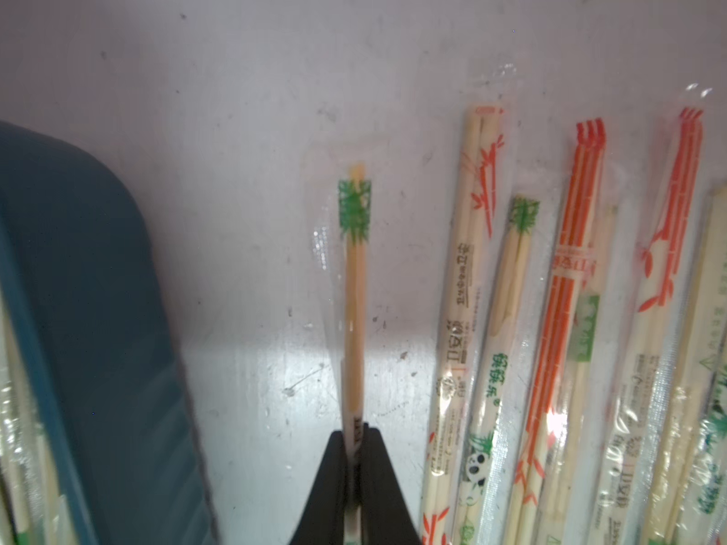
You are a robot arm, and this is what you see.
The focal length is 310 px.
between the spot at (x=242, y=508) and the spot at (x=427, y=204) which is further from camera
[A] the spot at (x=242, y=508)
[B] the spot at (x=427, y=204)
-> A
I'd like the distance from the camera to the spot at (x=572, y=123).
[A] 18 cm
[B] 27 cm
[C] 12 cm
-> C
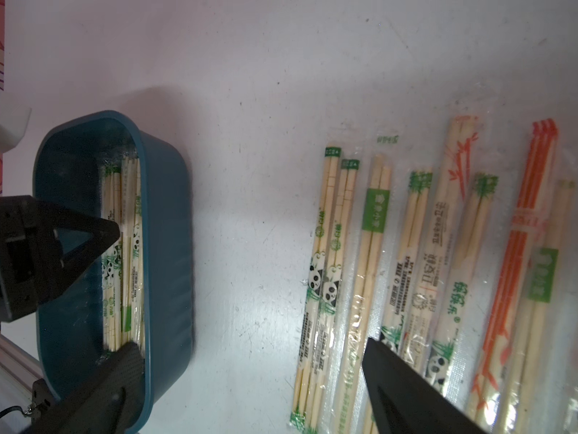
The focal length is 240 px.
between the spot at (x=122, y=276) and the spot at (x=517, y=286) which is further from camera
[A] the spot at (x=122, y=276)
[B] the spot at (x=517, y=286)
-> A
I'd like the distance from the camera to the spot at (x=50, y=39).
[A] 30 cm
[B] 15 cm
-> A
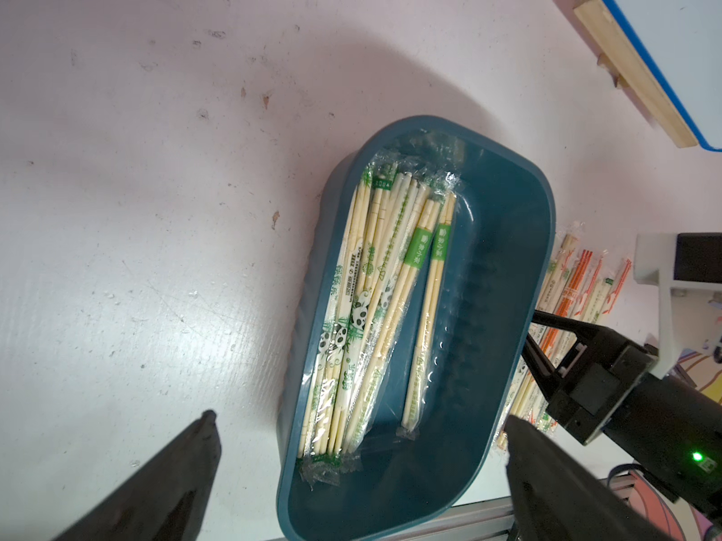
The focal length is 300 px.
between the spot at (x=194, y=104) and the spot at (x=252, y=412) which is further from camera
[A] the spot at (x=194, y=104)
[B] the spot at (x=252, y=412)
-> B
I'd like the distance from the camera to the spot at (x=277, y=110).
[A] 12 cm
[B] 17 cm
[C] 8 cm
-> B
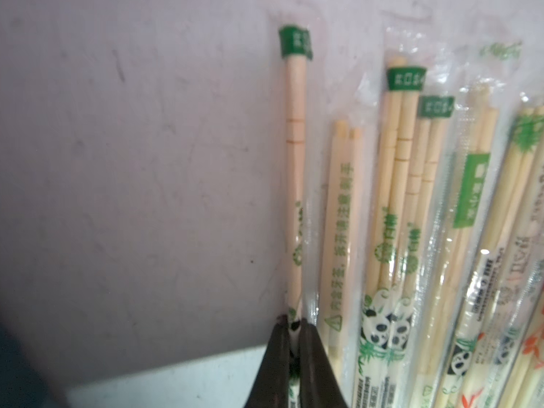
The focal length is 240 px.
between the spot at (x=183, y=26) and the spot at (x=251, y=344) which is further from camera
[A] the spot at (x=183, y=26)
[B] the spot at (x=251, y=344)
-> B
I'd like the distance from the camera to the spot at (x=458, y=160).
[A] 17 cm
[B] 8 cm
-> B
